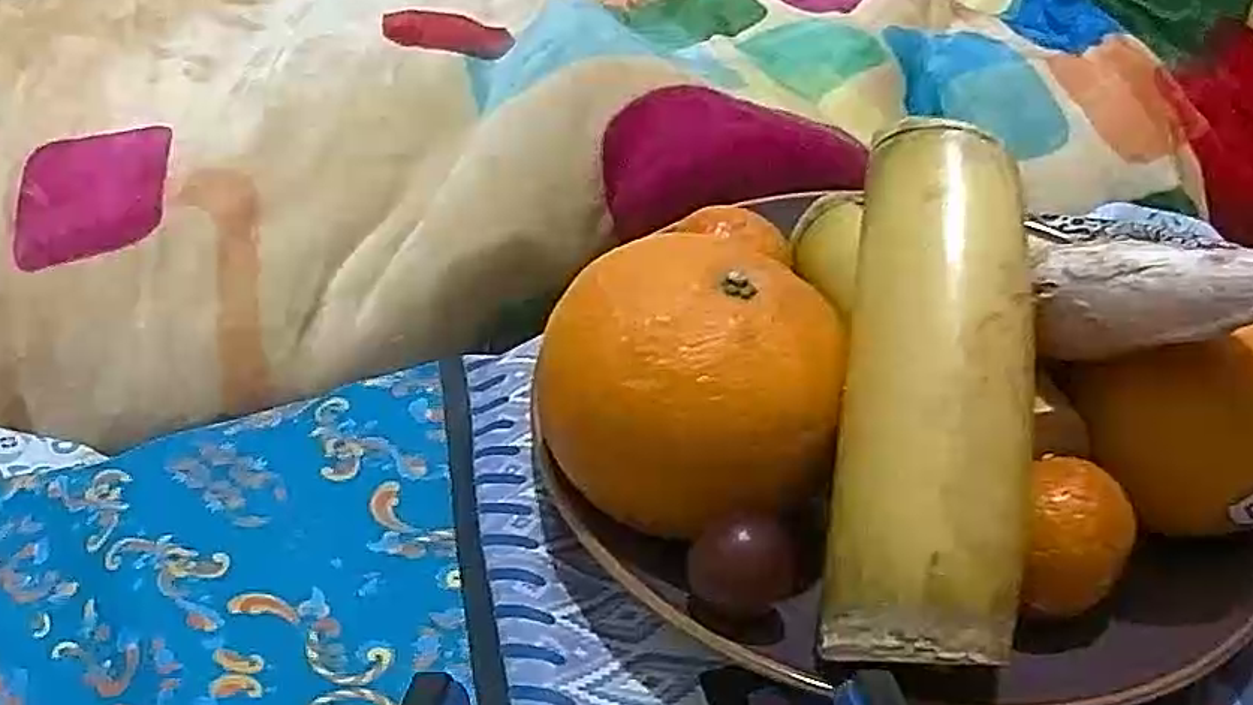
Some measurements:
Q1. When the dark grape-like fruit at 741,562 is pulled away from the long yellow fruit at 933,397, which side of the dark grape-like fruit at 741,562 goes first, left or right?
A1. Left.

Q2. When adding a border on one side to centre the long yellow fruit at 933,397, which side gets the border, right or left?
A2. Right.

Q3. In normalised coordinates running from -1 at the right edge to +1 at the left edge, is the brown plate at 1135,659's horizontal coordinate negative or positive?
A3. Negative.

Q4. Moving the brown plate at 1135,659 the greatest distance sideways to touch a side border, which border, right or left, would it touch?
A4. Left.

